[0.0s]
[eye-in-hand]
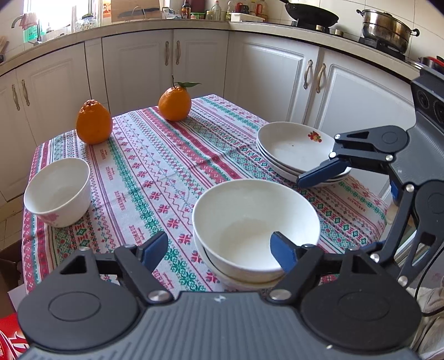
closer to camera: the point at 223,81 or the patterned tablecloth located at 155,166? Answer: the patterned tablecloth located at 155,166
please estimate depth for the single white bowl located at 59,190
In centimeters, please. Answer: 24.2 cm
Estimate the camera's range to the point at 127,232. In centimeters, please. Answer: 23.3 cm
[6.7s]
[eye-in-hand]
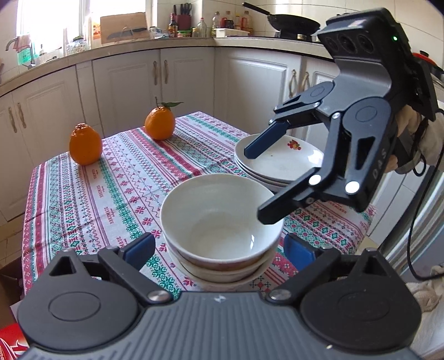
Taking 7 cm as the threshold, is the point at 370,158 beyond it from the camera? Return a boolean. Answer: true
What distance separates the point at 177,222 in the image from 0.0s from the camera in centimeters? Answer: 25.1 cm
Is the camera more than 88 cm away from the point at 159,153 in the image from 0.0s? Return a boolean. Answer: false
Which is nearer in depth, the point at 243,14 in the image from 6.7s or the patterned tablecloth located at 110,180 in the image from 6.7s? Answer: the patterned tablecloth located at 110,180 in the image from 6.7s
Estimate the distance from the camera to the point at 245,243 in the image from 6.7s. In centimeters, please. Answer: 20.5 cm
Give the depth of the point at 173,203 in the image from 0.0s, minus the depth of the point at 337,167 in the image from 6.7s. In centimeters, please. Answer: 16.5 cm
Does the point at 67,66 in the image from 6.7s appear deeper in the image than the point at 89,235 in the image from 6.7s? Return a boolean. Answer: true
